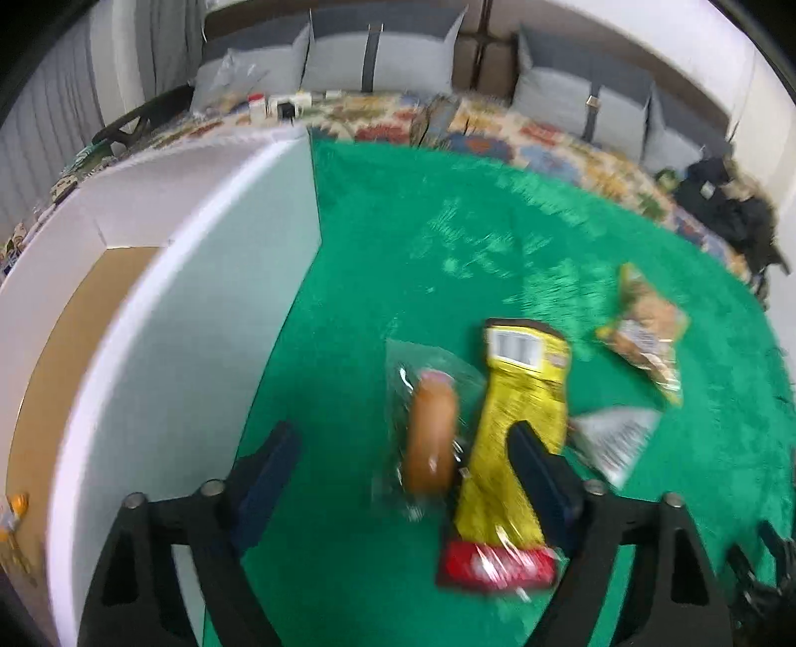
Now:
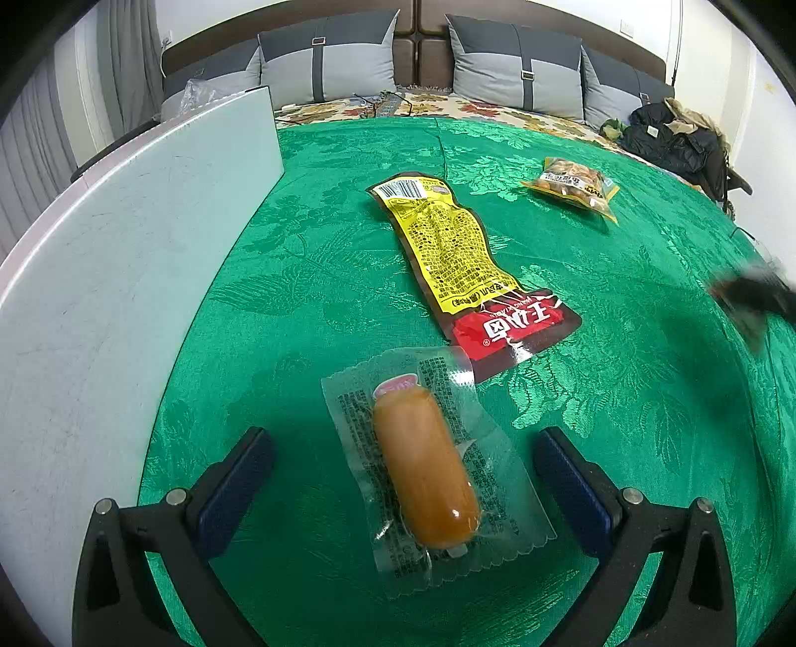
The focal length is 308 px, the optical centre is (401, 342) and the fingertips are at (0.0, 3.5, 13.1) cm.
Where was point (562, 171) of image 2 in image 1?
[644, 321]
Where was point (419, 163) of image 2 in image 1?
[492, 267]
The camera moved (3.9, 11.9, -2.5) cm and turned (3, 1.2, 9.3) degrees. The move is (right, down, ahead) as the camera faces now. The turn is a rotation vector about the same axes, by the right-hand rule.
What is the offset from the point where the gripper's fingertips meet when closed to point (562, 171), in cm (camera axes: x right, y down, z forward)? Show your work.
In image 1: (644, 321)
Lens distortion: too large to triangulate
Depth by eye ≈ 22.2 cm
Right of the camera ≈ 14.8 cm
Down from the camera ≈ -15.6 cm
From the fingertips = (right, down, depth) − fingertips = (14.8, -15.6, 22.2) − (0.0, 3.5, 13.1) = (14.8, -19.1, 9.1) cm
Would closing now pinch that exact spot? no
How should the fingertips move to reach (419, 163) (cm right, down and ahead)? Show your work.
In image 1: (492, 267)
Lens distortion: too large to triangulate
Depth by eye ≈ 26.8 cm
Right of the camera ≈ 1.8 cm
Down from the camera ≈ -17.7 cm
From the fingertips = (right, down, depth) − fingertips = (1.8, -17.7, 26.8) − (0.0, 3.5, 13.1) = (1.8, -21.2, 13.7) cm
Would closing now pinch that exact spot? no
